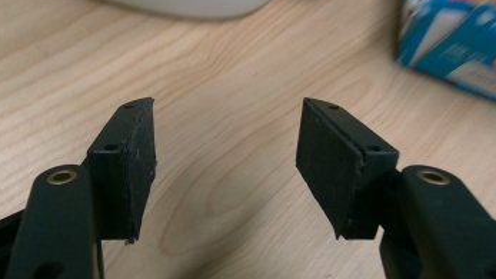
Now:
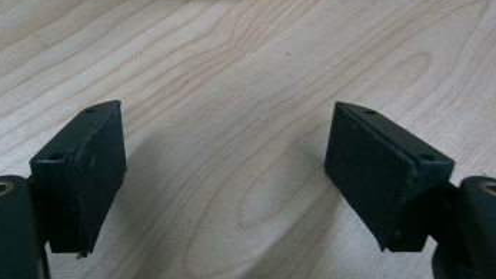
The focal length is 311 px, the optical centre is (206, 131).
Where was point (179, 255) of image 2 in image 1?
[158, 236]
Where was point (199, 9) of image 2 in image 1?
[183, 31]
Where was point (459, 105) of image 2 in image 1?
[389, 123]
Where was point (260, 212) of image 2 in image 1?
[226, 203]
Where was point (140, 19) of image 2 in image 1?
[132, 36]
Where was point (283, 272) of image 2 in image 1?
[242, 251]
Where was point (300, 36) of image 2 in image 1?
[267, 60]
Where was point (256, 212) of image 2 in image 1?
[223, 203]
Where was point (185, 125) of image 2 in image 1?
[167, 129]
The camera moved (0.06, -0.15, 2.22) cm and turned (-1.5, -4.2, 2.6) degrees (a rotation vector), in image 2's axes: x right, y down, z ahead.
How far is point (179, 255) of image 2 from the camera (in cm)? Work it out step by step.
In image 1: (158, 236)
Lens distortion: small
Corrected for the turn = (158, 236) rotated by (1.5, 4.2, -2.6) degrees = (186, 228)
Parallax in y = 228 - 255 = -27 px
Pixels from centre = 228 - 131 = 97 px
Depth = (focal length · move down - pixels from centre · move ahead) / parallax = (311 · (-0.15) - 97 · 2.22) / (-27) = (-46.65 - 215.34) / (-27) = -261.99 / (-27) = 9.7 cm
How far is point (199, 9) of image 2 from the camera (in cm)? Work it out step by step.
In image 1: (183, 31)
Lens distortion: small
Corrected for the turn = (183, 31) rotated by (1.5, 4.2, -2.6) degrees = (201, 23)
Parallax in y = 23 - 9 = 14 px
Pixels from centre = 23 - 131 = -108 px
Depth = (focal length · move down - pixels from centre · move ahead) / parallax = (311 · (-0.15) - (-108) · 2.22) / 14 = (-46.65 - (-239.76)) / 14 = 193.11 / 14 = 13.8 cm
